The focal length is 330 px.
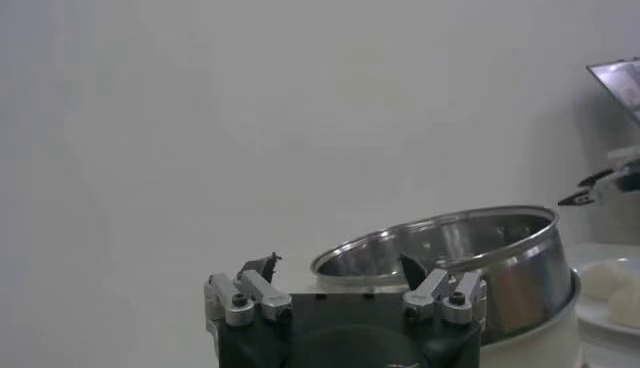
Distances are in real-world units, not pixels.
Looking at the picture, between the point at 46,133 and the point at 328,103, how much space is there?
0.534 m

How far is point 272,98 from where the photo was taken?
0.690 metres

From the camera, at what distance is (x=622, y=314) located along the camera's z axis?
19.39 inches

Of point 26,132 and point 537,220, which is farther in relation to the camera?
point 26,132

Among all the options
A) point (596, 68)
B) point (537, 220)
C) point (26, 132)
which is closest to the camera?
point (537, 220)

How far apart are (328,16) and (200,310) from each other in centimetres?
67.4

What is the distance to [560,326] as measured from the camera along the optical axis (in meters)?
0.287

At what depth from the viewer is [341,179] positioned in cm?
72.9

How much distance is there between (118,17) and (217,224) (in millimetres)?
430

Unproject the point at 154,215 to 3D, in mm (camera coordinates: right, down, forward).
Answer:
(-321, 58, 628)

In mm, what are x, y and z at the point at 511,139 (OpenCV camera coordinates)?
(506, -122, 871)

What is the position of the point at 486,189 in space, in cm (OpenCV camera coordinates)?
(42.0, 1.0, 83.5)

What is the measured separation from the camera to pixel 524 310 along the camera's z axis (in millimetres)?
276

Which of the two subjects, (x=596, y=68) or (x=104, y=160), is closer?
(x=104, y=160)

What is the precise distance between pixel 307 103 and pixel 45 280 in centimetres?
59.3

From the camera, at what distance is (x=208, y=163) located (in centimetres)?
65.5

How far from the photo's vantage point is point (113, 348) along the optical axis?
609 mm

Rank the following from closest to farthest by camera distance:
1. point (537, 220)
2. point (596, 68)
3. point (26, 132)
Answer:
point (537, 220), point (26, 132), point (596, 68)

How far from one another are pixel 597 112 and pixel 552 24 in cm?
29.2

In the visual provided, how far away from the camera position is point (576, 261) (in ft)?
2.545

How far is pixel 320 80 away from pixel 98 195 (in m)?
0.494

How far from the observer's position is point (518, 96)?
2.907ft

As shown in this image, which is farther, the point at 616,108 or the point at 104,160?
the point at 616,108
